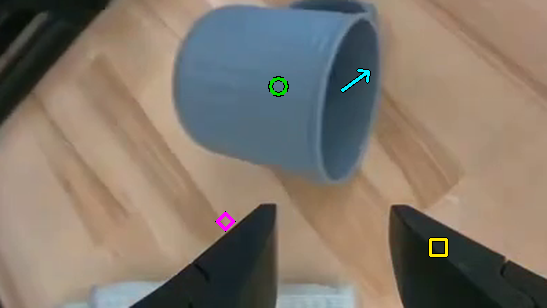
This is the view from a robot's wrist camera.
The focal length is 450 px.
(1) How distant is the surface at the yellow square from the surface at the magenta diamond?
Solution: ~0.218 m
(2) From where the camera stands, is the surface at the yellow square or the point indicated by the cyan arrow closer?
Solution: the surface at the yellow square
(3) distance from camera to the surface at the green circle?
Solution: ~0.198 m
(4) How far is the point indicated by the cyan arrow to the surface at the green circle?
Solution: ~0.063 m
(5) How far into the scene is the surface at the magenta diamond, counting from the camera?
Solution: ~0.288 m
